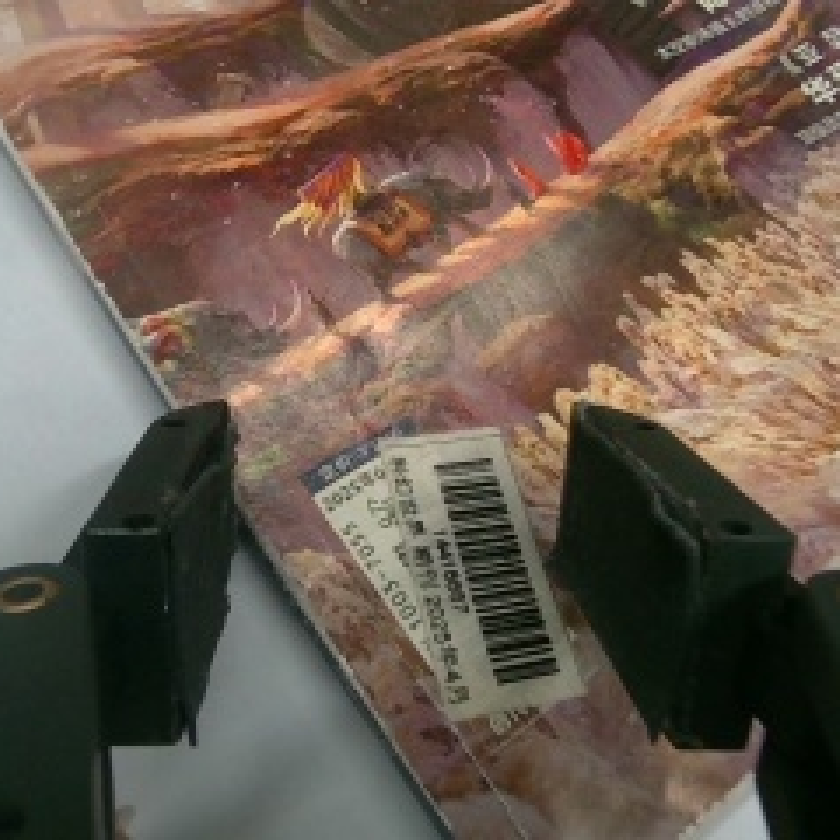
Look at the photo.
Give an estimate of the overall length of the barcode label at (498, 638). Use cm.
3.4 cm

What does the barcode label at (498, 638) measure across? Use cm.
1.6 cm

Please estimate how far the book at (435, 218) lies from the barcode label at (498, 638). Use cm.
7.0 cm

